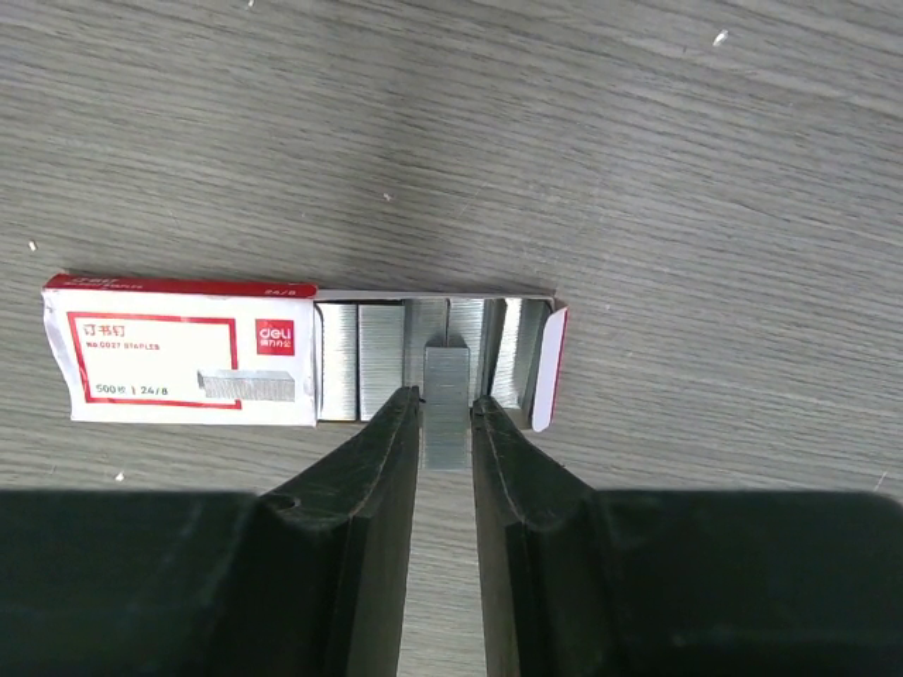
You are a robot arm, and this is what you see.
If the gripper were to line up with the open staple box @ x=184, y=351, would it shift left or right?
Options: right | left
left
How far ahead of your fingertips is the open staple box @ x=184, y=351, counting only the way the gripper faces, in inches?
0.3 inches
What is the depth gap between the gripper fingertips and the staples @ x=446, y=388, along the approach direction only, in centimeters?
0.7 centimeters
